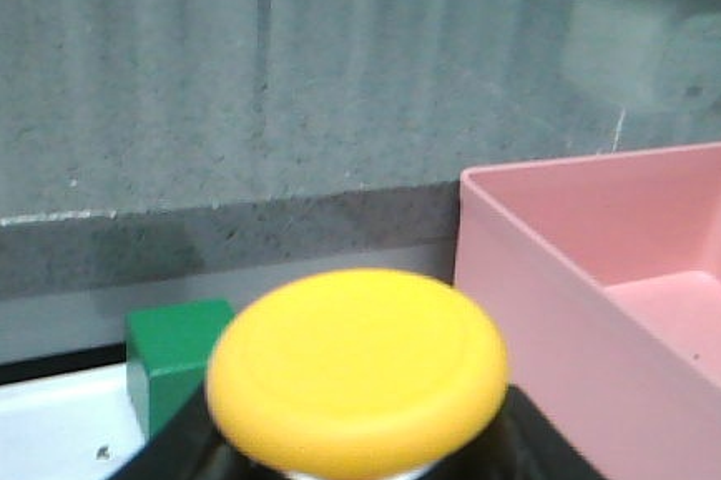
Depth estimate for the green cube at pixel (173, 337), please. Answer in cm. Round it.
37 cm
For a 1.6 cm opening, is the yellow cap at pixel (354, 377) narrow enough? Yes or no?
No
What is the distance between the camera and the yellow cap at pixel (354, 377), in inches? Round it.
4 in
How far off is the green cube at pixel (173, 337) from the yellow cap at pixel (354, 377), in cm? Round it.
28 cm
